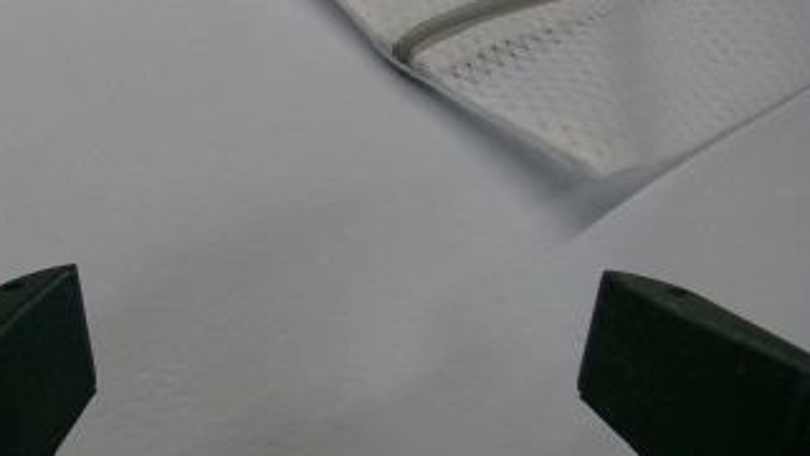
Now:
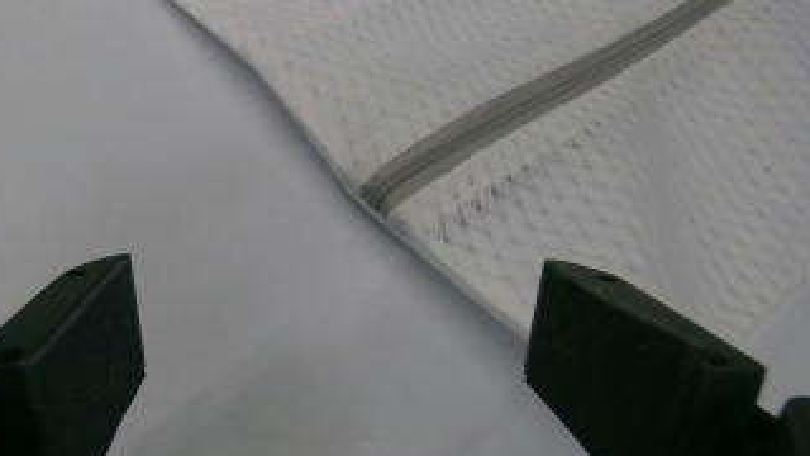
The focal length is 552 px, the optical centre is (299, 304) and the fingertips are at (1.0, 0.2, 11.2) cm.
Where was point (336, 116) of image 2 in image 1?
[376, 3]
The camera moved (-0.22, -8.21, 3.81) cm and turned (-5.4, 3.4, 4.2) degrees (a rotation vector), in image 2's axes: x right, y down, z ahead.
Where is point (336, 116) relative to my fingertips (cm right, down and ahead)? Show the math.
Match in image 1: (376, 3)
Lens distortion: small
Without the rotation = (376, 3) rotated by (5.4, -3.4, -4.2) degrees = (321, -70)
Disparity in y = -70 - 116 = -186 px
Pixels from centre = -70 - 304 = -374 px
Depth = (focal length * move down - pixels from centre * move ahead) / disparity = (552 * (-8.21) - (-374) * 3.81) / (-186) = (-4531.92 - (-1424.94)) / (-186) = -3106.98 / (-186) = 16.7 cm
Right of the camera = (x - centre x) * depth / focal length = (336 - 299) * 16.7 / 552 = 1.1 cm
Down from the camera = (y - centre y) * depth / focal length = (116 - 304) * 16.7 / 552 = -5.7 cm
Offset = (right, down, depth) - fingertips = (1.1, -5.7, 16.7) - (1.0, 0.2, 11.2) = (0.1, -5.9, 5.5) cm
Between the fingers? no
